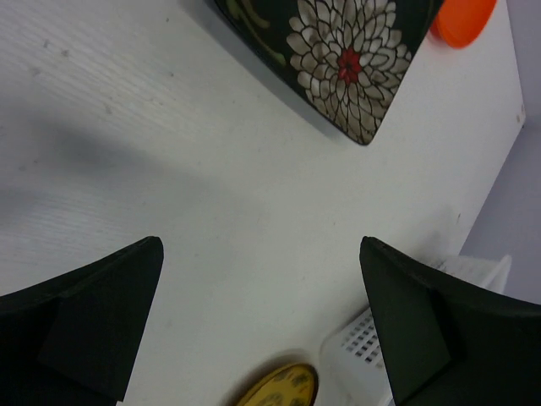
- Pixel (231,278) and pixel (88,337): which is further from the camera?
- Pixel (231,278)
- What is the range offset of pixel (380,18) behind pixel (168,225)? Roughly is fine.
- 0.05 metres
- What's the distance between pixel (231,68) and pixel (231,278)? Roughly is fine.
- 0.16 metres
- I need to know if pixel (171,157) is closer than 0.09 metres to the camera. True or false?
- False
